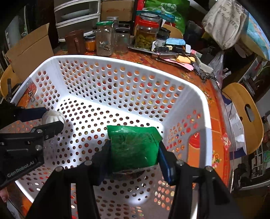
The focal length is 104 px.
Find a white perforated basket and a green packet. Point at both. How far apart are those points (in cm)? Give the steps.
White perforated basket: pixel (108, 59), depth ≈ 14.0 cm
Green packet: pixel (133, 147), depth ≈ 10.4 cm
Gap in the image plane ≈ 12.7 cm
Depth gap = 14.0 − 10.4 = 3.6 cm
Straight-line distance = √(gap in the image plane² + depth gap²) = √(12.7² + 3.6²) = 13.2 cm
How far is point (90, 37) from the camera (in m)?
0.305
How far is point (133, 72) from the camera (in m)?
0.146
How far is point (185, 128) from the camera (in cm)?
14.3
